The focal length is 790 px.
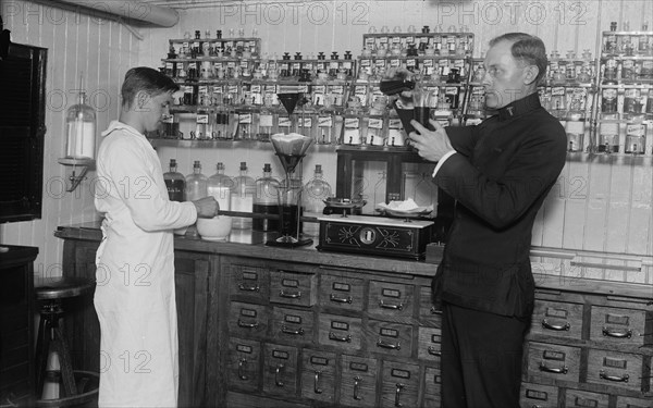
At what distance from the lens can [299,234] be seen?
4414 mm

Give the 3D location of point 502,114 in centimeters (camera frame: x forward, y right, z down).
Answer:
(320, 71, -36)

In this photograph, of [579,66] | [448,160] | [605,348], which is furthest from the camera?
[579,66]

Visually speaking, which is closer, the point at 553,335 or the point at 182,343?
the point at 553,335

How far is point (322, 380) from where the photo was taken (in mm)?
4055

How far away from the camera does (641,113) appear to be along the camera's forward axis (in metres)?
4.07

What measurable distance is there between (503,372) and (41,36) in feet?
10.9

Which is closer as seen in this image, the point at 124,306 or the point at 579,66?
the point at 124,306

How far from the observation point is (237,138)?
196 inches

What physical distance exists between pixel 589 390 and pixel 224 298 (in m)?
1.91

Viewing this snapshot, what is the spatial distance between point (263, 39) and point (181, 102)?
0.68 m

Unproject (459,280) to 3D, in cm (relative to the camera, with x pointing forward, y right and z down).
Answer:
(312, 53, 30)

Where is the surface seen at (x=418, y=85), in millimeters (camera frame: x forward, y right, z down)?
(4418, 516, -665)

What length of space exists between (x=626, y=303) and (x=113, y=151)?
7.61 ft

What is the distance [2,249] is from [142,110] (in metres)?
1.16

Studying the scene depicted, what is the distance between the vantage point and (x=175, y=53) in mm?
5258

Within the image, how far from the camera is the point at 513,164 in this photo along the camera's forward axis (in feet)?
9.77

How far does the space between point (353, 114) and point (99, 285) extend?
1.91 meters

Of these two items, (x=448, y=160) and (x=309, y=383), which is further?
(x=309, y=383)

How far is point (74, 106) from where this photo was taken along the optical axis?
16.1ft

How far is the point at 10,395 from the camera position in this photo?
393 centimetres

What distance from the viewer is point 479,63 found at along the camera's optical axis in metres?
4.54

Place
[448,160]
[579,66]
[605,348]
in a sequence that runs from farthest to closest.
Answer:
[579,66], [605,348], [448,160]
